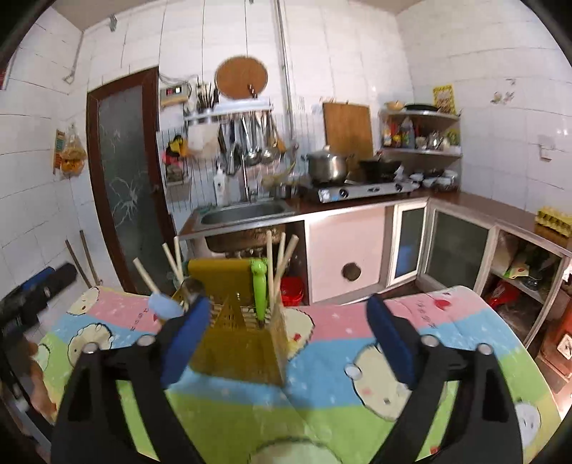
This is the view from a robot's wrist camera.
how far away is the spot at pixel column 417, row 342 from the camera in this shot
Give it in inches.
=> 2.7 in
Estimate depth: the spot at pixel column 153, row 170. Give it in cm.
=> 129.3 cm
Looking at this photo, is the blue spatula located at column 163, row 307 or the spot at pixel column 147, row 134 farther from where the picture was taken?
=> The spot at pixel column 147, row 134
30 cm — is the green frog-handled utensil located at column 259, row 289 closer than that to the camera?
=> Yes
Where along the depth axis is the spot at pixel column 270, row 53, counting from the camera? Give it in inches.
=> 48.0 in
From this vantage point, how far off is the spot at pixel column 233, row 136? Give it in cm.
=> 132.3 cm
